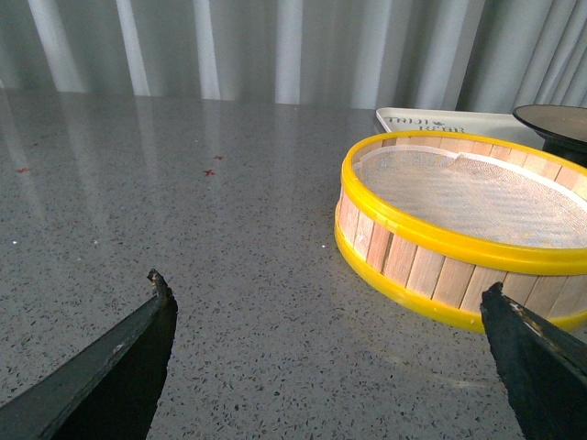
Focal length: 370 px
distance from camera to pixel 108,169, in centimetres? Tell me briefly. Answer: Roughly 42.5 cm from the viewpoint.
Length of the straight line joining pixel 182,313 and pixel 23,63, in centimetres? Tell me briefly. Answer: Somewhere around 74.4 cm.
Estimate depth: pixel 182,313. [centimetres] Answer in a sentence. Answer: Pixel 182,313 sits about 24.3 cm away.
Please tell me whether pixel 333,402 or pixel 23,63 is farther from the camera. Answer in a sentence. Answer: Pixel 23,63 is more distant.
